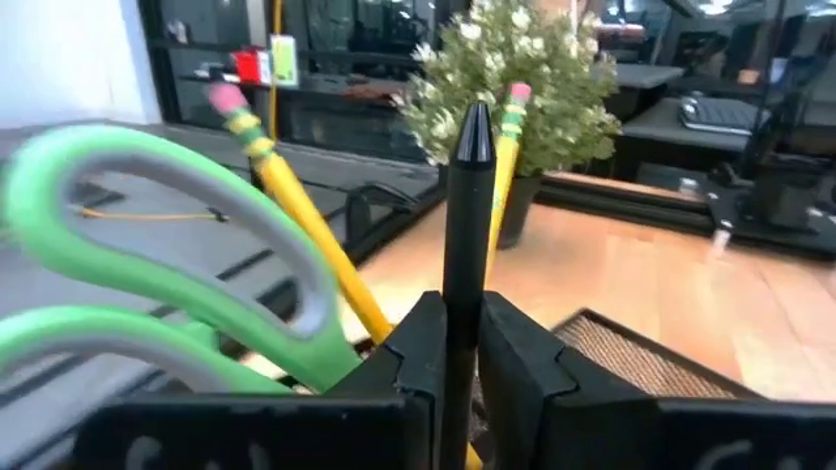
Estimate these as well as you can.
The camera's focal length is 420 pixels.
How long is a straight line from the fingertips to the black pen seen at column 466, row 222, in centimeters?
3.0 cm

